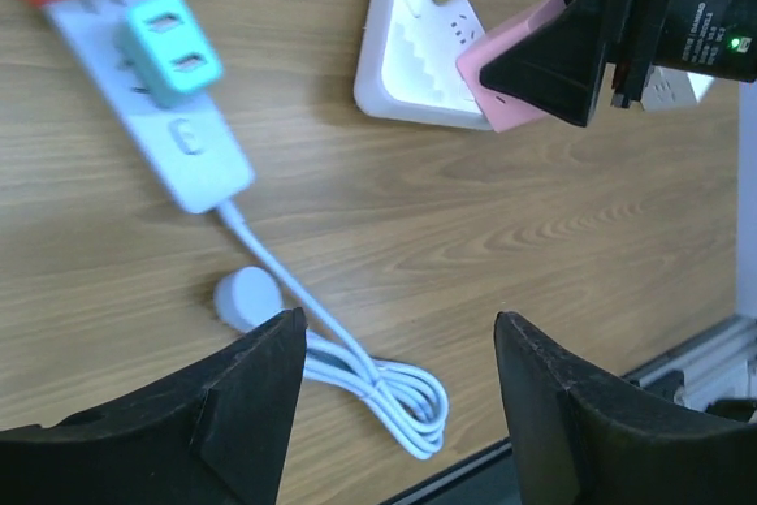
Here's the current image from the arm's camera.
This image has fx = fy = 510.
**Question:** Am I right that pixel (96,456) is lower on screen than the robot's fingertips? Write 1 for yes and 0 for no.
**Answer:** 1.

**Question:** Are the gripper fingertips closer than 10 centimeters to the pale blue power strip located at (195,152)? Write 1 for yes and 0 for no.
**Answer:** 0

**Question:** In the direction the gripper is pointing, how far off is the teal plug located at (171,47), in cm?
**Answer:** The teal plug located at (171,47) is 12.9 centimeters ahead.

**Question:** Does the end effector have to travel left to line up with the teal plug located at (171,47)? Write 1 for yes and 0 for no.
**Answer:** 1

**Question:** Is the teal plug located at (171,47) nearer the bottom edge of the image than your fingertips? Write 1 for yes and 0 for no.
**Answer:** 0.

